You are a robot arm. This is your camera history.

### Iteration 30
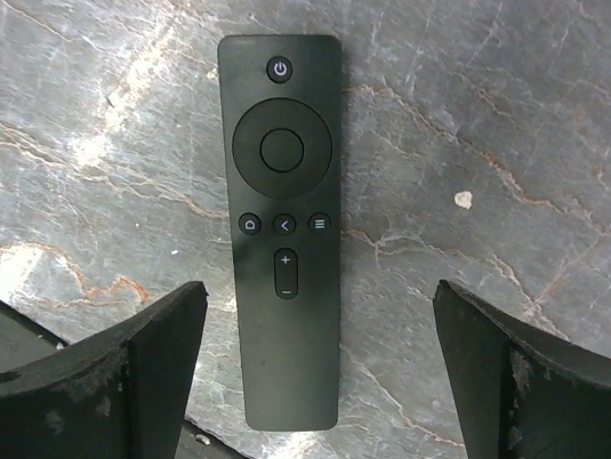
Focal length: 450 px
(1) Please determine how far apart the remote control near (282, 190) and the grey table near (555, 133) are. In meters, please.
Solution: 0.097 metres
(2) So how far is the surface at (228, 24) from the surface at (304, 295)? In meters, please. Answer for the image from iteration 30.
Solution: 0.095 metres
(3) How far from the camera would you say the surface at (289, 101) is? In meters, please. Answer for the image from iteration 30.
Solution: 0.140 metres

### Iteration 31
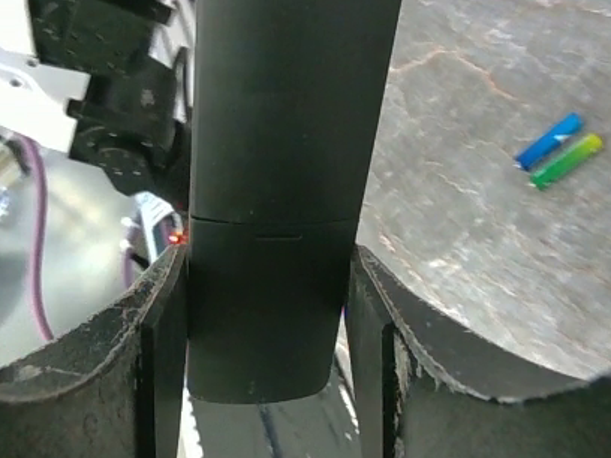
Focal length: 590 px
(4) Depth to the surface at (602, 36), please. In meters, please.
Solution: 0.361 metres

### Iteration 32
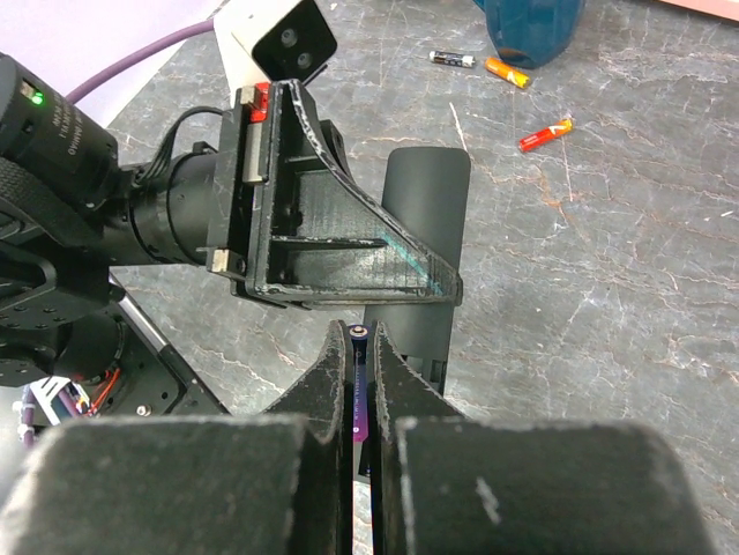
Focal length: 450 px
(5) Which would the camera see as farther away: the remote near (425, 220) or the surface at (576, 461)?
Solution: the remote near (425, 220)
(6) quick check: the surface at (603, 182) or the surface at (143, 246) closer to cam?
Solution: the surface at (143, 246)
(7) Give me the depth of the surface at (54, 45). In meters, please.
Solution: 0.504 metres

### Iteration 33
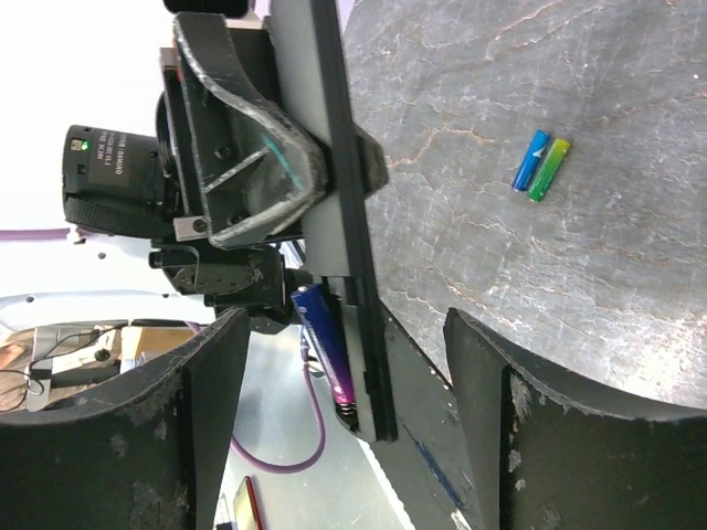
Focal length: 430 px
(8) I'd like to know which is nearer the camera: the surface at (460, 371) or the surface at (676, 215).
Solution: the surface at (460, 371)
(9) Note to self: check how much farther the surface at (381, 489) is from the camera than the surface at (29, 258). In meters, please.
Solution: 0.098 metres
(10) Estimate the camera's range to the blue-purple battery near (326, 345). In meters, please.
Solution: 0.144 metres

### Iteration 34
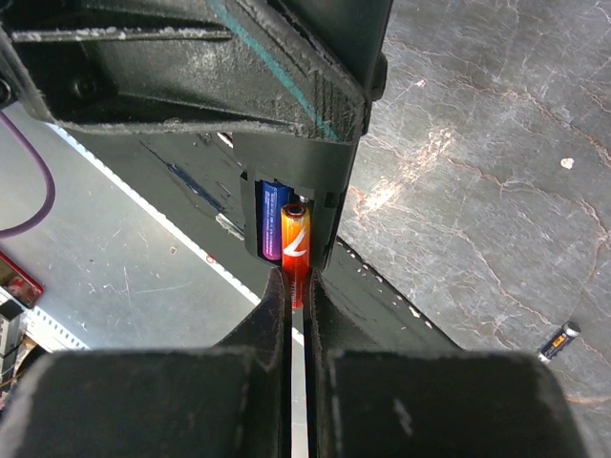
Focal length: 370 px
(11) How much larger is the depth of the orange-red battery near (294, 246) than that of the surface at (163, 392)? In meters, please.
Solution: 0.100 metres
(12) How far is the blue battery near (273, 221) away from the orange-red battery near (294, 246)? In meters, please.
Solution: 0.012 metres
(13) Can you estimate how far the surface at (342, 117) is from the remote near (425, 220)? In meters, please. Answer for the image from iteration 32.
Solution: 0.283 metres
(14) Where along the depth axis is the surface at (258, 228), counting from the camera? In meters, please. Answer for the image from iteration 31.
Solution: 0.125 metres
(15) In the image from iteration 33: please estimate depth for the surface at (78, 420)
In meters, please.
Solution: 0.060 metres
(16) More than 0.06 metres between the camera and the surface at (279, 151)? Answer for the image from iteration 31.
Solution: yes
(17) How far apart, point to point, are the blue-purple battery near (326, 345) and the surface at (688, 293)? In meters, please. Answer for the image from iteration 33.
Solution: 0.198 metres
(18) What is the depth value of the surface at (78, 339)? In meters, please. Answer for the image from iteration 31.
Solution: 0.089 metres
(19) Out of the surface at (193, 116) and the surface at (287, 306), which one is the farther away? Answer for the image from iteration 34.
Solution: the surface at (287, 306)
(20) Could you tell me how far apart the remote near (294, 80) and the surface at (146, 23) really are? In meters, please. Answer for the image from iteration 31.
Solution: 0.220 metres
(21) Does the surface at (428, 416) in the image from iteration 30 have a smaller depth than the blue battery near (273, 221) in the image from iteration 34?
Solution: no
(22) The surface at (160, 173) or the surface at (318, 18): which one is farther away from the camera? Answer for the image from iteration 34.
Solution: the surface at (160, 173)
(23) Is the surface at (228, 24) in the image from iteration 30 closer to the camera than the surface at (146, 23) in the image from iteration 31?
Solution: yes
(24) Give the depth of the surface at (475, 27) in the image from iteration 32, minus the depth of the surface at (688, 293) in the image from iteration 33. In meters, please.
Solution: 0.211 metres
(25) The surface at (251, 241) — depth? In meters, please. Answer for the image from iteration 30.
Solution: 0.155 metres
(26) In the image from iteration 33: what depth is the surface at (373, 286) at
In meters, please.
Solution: 0.132 metres
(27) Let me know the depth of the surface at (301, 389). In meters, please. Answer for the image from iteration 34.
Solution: 0.415 metres
